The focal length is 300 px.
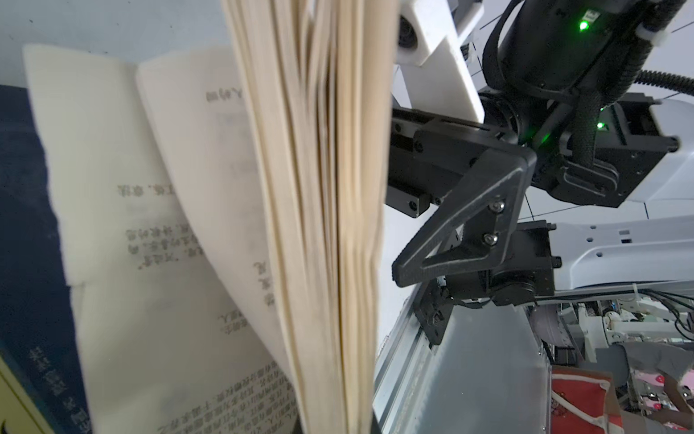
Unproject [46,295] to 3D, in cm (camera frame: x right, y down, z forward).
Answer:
(-12.7, 3.1, 11.8)

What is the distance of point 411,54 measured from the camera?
16.3 cm

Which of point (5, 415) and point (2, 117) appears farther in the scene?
point (2, 117)

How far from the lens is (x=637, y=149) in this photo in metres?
0.23

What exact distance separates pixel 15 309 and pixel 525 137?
30.3 cm

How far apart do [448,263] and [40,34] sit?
0.26 meters

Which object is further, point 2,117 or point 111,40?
point 111,40

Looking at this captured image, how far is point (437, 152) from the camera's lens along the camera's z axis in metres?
0.19

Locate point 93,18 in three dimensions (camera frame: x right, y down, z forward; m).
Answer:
(-0.159, -0.116, 0.189)

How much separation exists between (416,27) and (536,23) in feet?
0.32

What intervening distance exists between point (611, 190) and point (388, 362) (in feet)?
0.82

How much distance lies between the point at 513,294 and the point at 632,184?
17.4 centimetres

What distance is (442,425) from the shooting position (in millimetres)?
385

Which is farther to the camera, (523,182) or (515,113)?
(515,113)

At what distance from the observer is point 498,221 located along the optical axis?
168 millimetres

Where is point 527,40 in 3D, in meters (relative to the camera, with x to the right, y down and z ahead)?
(0.111, -0.102, 0.200)

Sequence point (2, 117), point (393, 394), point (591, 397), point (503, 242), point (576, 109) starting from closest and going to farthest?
point (2, 117) < point (503, 242) < point (576, 109) < point (393, 394) < point (591, 397)

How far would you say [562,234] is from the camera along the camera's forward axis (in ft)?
1.19

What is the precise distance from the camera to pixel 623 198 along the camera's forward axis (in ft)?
0.81

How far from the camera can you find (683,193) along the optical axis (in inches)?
9.75

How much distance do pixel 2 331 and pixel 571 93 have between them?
0.32 metres

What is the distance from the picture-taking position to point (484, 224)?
0.17 meters

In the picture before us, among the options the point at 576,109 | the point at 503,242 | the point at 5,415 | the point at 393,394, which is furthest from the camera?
the point at 393,394
